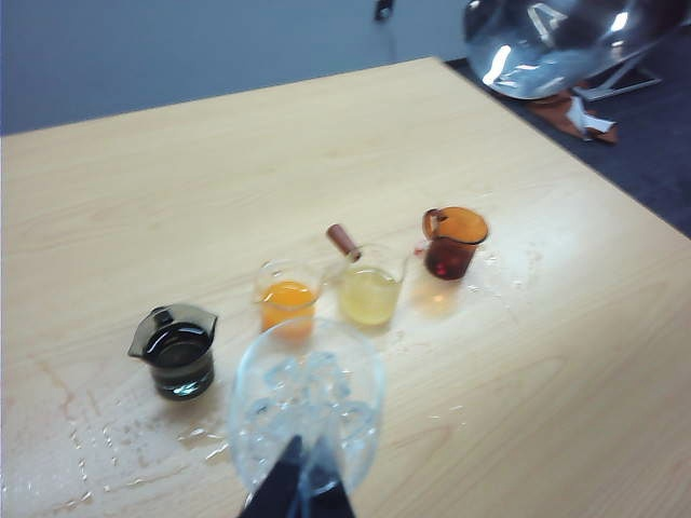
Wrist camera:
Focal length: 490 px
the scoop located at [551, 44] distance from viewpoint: 31cm
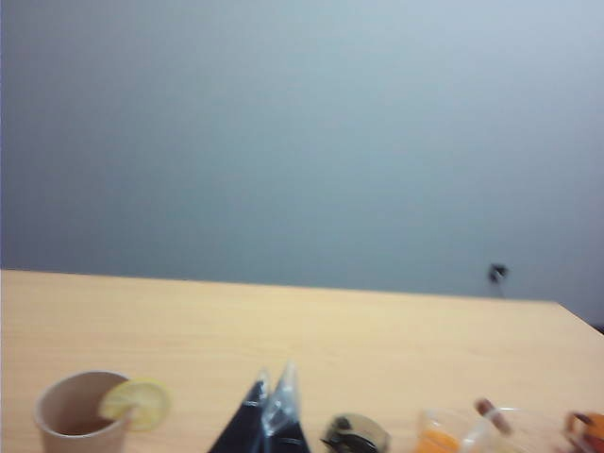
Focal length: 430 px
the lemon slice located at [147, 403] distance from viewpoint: 35cm
